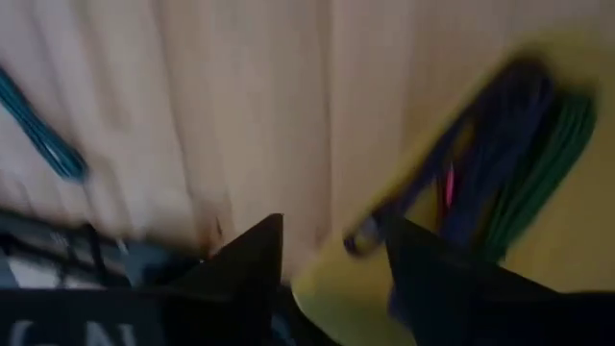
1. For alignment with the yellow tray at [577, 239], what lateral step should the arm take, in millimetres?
Around 155 millimetres right.
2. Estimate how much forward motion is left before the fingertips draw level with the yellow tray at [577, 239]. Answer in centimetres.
7 centimetres forward.
